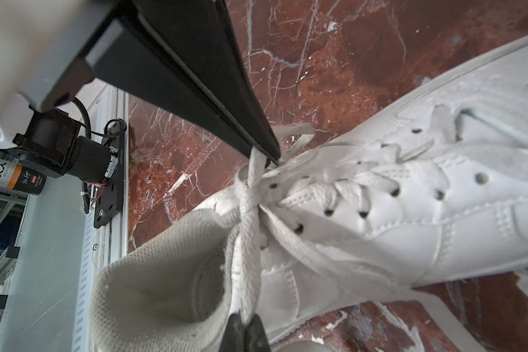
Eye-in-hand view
the shoe at (471, 184) left or right of hand - Right.
the shoe at (471, 184) distance to camera - 9.0 centimetres.
